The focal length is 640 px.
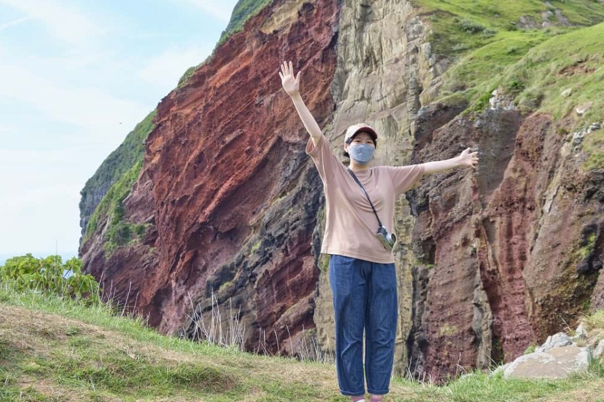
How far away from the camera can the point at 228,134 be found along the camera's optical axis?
1669 inches

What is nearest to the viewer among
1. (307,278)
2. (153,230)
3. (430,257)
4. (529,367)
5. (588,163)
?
(529,367)

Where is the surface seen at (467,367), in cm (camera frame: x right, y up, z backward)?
(445, -449, -1714)

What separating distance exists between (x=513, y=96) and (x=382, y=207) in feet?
52.4

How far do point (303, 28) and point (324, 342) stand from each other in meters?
20.0

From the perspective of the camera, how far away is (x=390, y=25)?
106ft

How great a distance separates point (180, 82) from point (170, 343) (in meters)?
47.9

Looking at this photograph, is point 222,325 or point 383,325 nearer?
point 383,325

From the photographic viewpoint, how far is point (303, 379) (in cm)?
606

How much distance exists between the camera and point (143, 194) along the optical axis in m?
55.1

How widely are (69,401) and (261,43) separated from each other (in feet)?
129

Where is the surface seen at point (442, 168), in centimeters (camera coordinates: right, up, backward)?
(118, 27, -533)

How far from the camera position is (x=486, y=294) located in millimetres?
17451

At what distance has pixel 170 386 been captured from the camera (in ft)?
16.6

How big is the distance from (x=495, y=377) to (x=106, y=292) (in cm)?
4446

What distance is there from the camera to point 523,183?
17.4 metres

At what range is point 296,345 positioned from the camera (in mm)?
29979

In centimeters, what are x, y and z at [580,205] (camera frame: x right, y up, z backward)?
(610, -11, -1389)

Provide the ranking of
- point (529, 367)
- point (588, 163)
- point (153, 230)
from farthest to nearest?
point (153, 230), point (588, 163), point (529, 367)

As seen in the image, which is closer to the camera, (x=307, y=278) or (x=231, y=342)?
(x=231, y=342)

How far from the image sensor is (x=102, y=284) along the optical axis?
51.0 metres

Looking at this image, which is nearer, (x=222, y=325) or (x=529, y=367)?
(x=529, y=367)

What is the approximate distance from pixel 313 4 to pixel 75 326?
1390 inches
